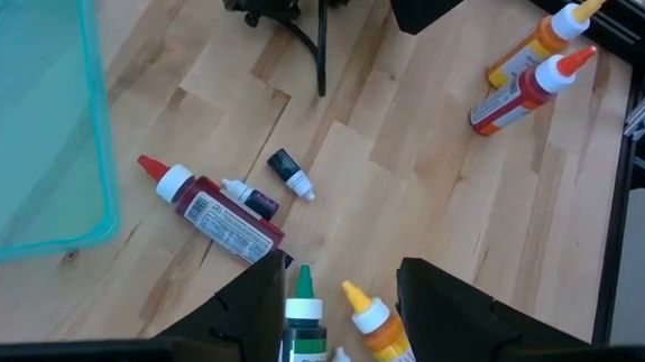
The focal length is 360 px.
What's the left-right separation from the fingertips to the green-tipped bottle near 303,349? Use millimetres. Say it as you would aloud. Seventeen millimetres to the left.
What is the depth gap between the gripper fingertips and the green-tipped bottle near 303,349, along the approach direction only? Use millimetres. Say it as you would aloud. One hundred four millimetres.
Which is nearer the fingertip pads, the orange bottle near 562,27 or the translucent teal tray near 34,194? The translucent teal tray.
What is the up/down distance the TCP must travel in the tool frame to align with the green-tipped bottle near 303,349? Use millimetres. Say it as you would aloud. One hundred twenty-three millimetres down.
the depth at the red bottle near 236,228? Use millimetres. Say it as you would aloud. Two hundred fifty-seven millimetres.
